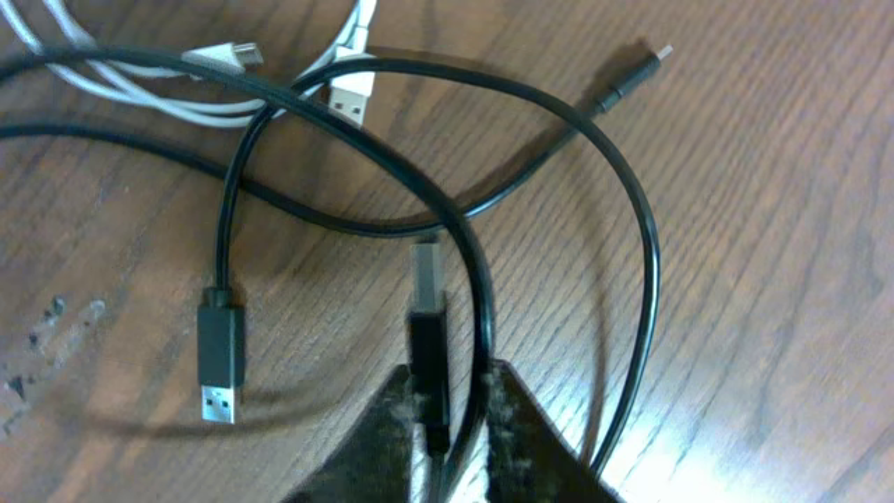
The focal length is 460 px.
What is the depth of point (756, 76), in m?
0.17
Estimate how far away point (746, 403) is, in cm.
17.5
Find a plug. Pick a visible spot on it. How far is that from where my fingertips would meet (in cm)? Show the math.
Where the fingertips would meet: pixel (441, 416), depth ~ 9.5 cm
Plug: pixel (221, 316), depth ~ 14.9 cm
Forward = object depth - fingertip depth = 14.9 - 9.5 = 5.4 cm
Right of the fingertips ~ -7.3 cm
Down from the fingertips ~ -1.3 cm
Total distance = sqrt(forward**2 + right**2 + down**2) = sqrt(5.4**2 + (-7.3)**2 + (-1.3)**2) = 9.2 cm
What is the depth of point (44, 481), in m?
0.15
